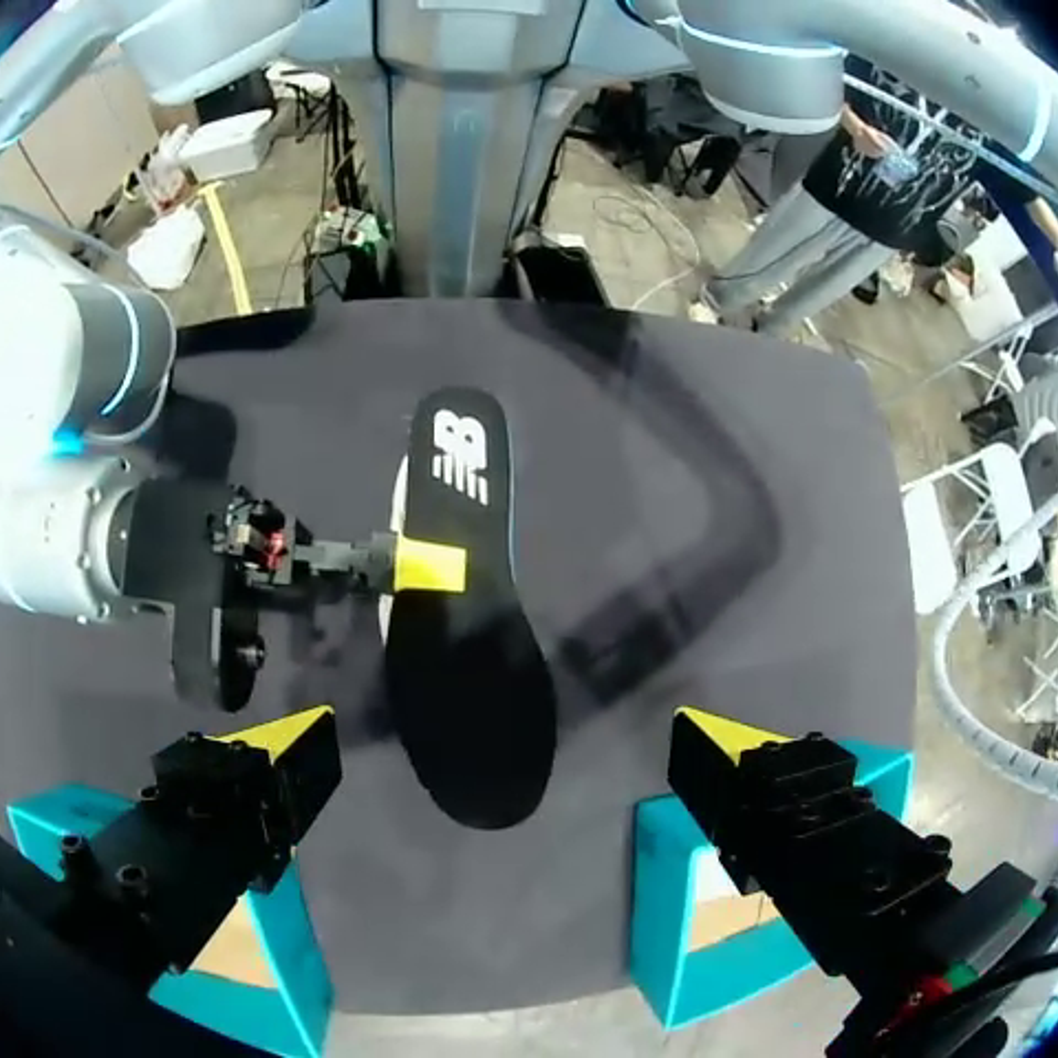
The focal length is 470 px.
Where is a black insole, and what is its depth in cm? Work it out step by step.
Pixel: (470, 684)
Edges: (388, 623), (519, 600)
Size in pixels = √((519 − 388)² + (623 − 600)²) = 133 px
Physical size ≈ 6.9 cm
Distance = focal length × physical size / size in pixels = 470 × 6.9 / 133 = 24.4 cm
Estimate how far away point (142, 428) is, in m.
0.462
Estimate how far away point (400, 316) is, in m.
0.538
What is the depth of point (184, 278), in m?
1.282
